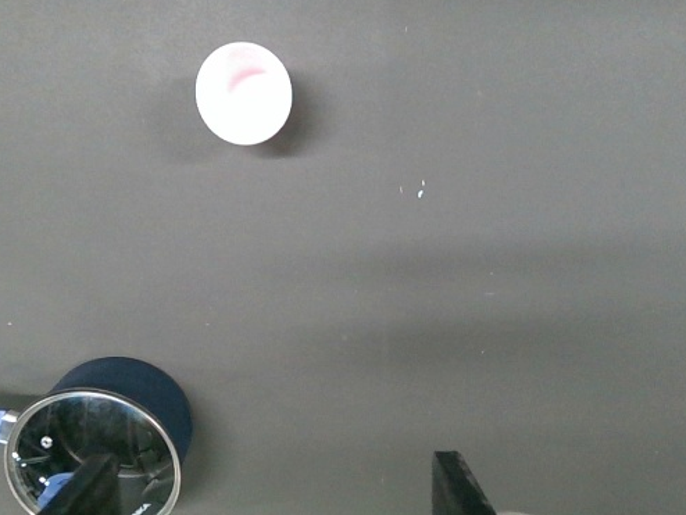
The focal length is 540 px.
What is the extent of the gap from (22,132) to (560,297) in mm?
554

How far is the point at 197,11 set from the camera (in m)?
0.48

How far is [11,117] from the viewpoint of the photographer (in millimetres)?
494

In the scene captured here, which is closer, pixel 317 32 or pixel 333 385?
pixel 317 32

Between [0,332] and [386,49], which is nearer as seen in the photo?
[386,49]

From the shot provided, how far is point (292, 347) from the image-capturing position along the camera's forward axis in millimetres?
562

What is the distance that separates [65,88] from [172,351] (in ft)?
0.91

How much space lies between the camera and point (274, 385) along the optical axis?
1.878 feet

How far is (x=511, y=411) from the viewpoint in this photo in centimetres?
59.1

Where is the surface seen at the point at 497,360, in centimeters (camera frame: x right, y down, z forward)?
(16.3, 11.0, 57.6)

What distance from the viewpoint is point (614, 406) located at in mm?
595

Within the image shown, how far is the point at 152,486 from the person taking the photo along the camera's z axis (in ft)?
1.74

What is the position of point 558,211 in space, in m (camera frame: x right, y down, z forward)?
(0.210, -0.044, 0.539)

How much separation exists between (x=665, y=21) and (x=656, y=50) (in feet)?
0.08

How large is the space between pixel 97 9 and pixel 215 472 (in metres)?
0.49

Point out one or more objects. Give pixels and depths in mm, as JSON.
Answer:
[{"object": "dark blue pot", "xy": [147, 397], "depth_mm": 519}]

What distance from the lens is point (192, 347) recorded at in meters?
0.56
